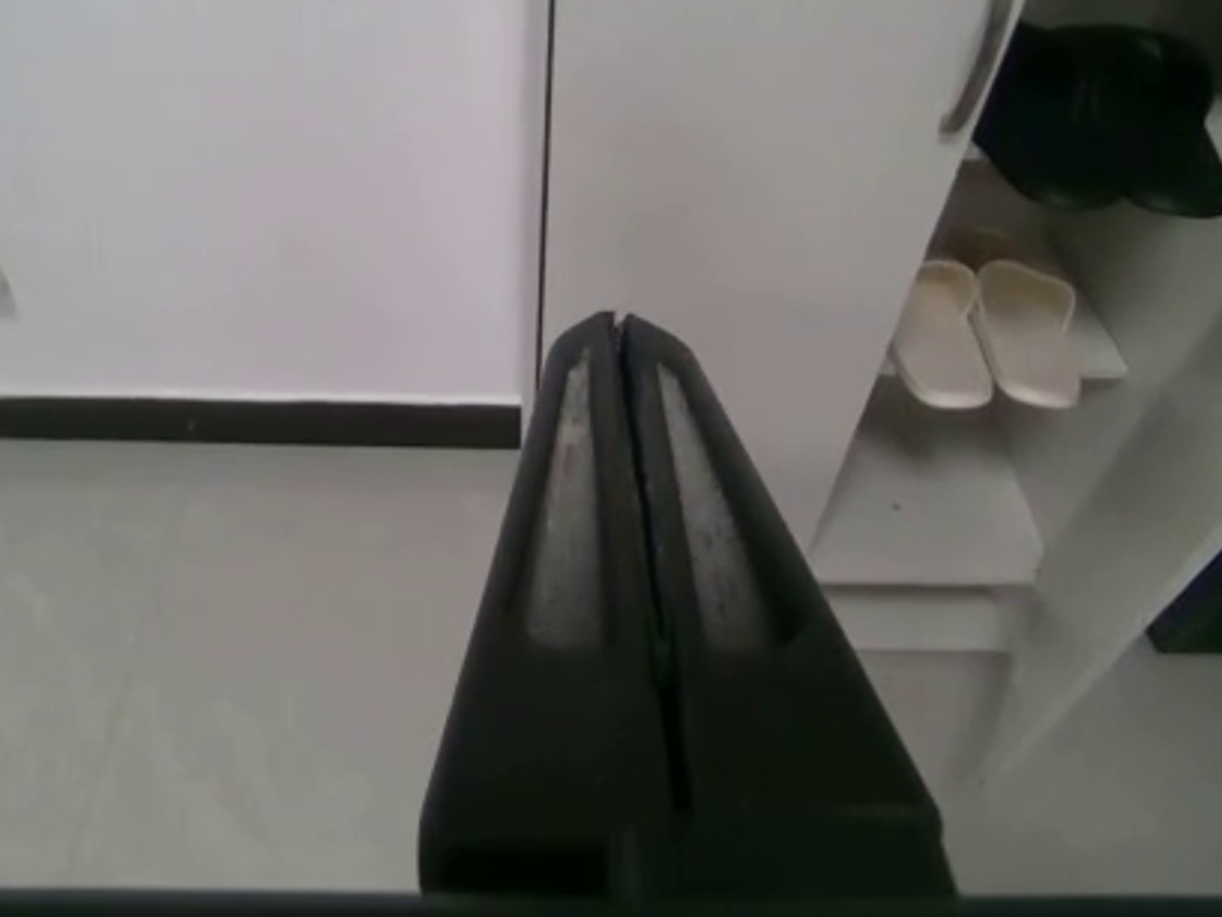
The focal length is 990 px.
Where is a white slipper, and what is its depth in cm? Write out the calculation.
Pixel: (1025, 301)
Opposite edges: (978, 337), (1068, 331)
Apparent size = √((1068 - 978)² + (337 - 331)²) = 90 px
Physical size ≈ 9.0 cm
Distance = focal length · physical size / apparent size = 990 · 9.0 / 90 = 99.0 cm
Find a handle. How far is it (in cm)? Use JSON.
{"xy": [998, 13], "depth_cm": 57.8}
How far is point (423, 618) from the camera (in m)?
1.176
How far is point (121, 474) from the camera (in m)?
1.292
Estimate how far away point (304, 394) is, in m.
1.284
